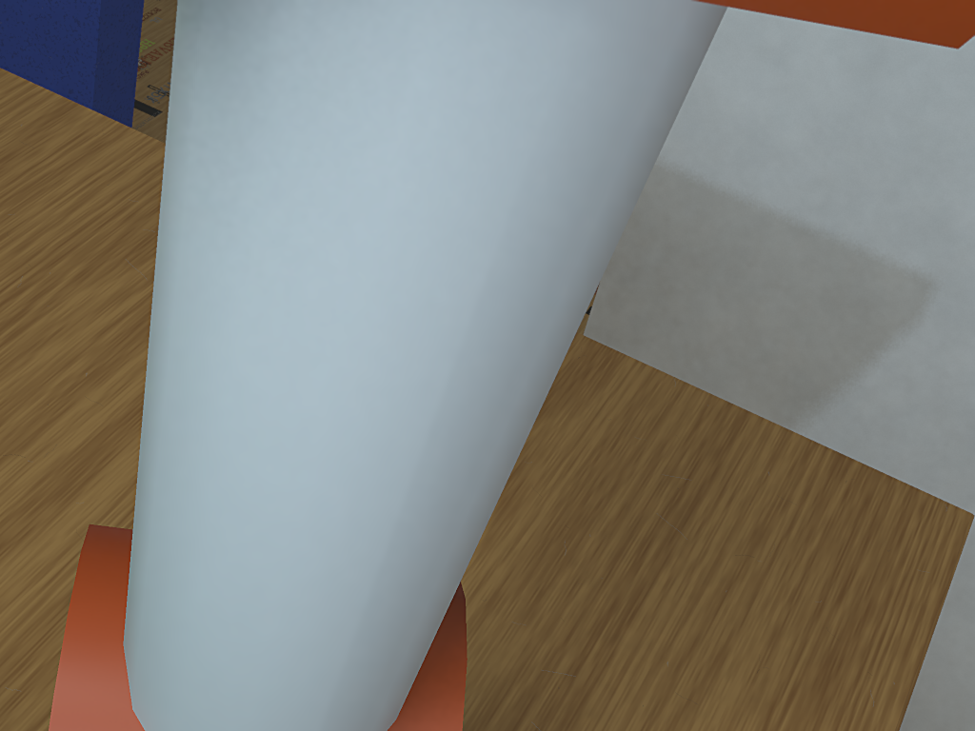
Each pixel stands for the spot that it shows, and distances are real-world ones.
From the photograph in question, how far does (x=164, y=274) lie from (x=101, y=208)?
65.8 cm

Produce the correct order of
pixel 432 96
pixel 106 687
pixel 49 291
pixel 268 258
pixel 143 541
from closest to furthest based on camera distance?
pixel 432 96
pixel 268 258
pixel 143 541
pixel 106 687
pixel 49 291

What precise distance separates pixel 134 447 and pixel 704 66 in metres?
0.724

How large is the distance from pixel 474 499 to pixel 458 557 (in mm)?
33

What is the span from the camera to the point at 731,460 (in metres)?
0.856

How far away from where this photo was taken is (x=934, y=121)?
1297mm

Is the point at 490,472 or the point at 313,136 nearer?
the point at 313,136

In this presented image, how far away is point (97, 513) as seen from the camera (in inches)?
29.01

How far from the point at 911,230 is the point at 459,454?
113.6 cm

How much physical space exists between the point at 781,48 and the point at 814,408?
32.8cm

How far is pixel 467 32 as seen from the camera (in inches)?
7.35

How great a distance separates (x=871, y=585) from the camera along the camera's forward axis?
2.645ft

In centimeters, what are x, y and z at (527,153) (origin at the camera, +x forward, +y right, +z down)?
(20.5, 0.5, -2.5)

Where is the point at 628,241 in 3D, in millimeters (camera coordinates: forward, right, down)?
(1468, 122, -107)

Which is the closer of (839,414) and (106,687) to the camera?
(106,687)

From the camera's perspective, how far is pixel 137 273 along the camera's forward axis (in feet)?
2.856

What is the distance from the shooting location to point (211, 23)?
0.687ft

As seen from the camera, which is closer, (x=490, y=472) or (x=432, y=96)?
(x=432, y=96)

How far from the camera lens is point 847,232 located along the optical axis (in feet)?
4.513

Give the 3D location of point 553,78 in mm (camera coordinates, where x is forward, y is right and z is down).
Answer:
(193, 7, -33)

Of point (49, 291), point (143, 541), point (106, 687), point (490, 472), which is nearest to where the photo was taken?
point (490, 472)

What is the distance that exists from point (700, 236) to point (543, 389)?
3.844 feet

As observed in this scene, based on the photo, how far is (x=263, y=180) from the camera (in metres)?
0.219
